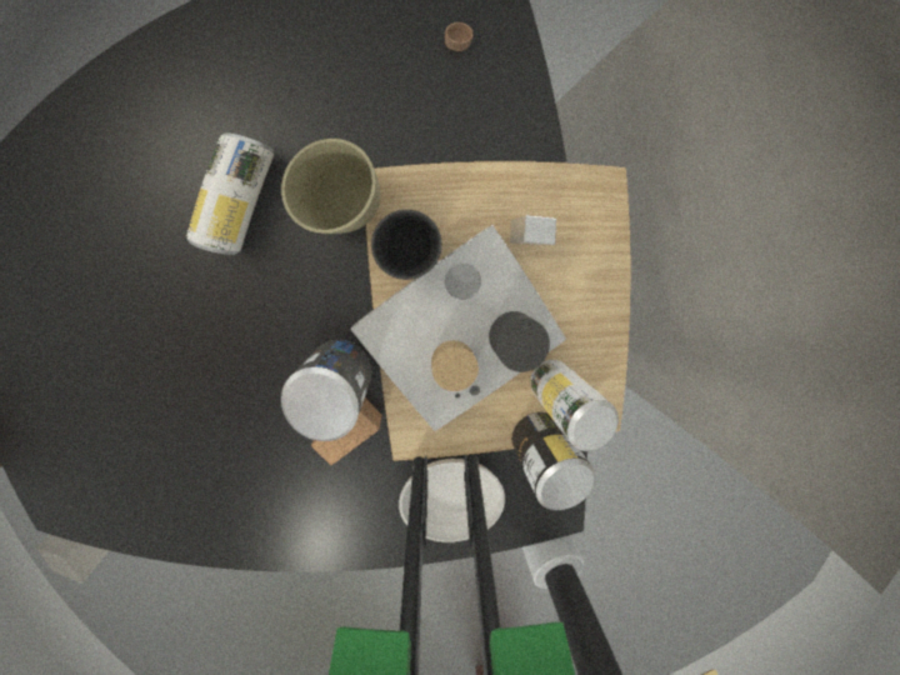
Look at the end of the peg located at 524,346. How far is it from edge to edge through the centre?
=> approx. 5.5 centimetres
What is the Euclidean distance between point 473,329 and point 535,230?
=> approx. 12.3 centimetres
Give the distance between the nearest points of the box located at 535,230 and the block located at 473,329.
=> approx. 1.0 centimetres
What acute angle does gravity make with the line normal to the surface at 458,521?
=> approx. 46 deg
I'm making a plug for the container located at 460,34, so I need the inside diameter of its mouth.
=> approx. 2.8 centimetres
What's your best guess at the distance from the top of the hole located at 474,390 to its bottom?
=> approx. 1.1 centimetres
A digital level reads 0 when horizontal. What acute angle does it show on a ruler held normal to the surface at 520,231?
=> approx. 2 deg
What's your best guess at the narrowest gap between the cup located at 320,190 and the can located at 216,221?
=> approx. 5.4 centimetres
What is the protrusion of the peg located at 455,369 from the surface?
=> approx. 2.8 centimetres
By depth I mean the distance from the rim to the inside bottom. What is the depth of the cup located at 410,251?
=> approx. 8.0 centimetres
